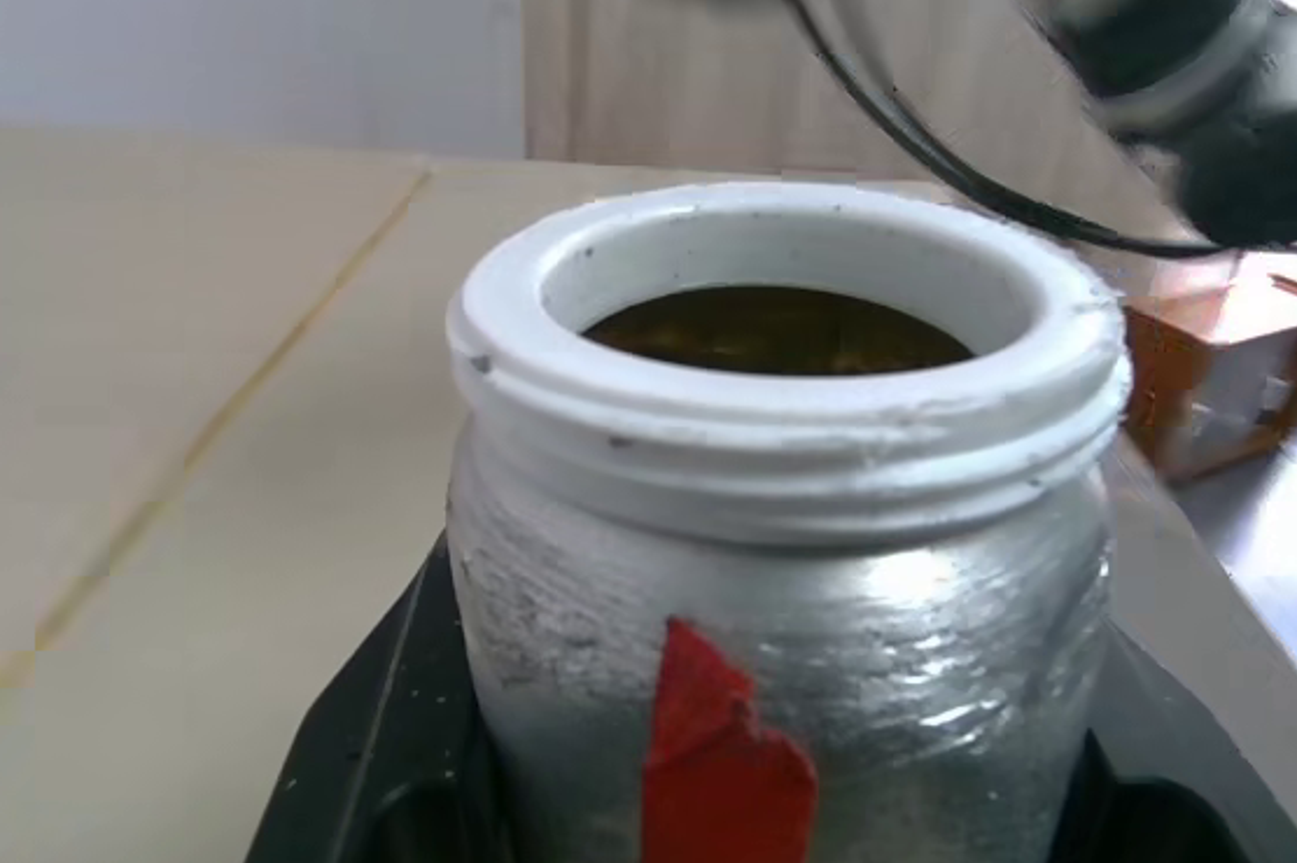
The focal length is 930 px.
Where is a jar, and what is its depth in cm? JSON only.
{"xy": [882, 544], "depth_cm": 5.3}
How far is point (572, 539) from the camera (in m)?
0.055
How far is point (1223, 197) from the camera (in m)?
0.328
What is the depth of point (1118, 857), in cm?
6.0
